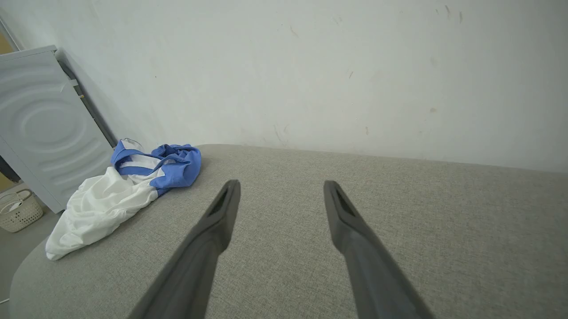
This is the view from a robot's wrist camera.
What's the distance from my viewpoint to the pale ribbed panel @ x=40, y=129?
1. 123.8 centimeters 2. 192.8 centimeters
1

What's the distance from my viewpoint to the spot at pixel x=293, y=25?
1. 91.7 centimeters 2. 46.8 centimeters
2

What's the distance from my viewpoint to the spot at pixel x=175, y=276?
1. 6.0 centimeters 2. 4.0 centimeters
1

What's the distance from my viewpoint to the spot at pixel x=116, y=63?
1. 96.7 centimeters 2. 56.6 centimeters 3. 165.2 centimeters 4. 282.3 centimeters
1

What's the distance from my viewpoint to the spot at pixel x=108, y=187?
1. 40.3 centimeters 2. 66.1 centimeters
1

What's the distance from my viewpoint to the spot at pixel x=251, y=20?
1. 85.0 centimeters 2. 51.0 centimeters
2

